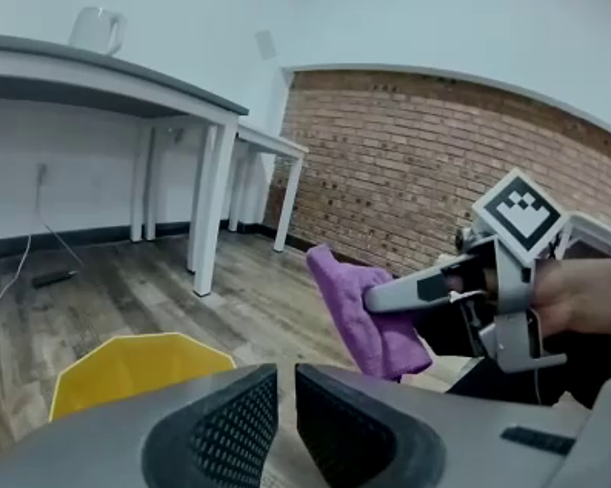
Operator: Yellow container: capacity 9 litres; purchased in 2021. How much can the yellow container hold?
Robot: 9 litres
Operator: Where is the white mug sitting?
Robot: The white mug is on the table at the left.
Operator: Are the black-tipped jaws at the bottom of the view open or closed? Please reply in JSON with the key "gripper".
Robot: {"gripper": "closed"}
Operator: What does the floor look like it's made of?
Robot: Wood planks
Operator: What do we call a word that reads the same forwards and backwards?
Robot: A word that reads the same in both directions is called a palindrome.
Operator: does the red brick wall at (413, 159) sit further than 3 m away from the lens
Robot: No.
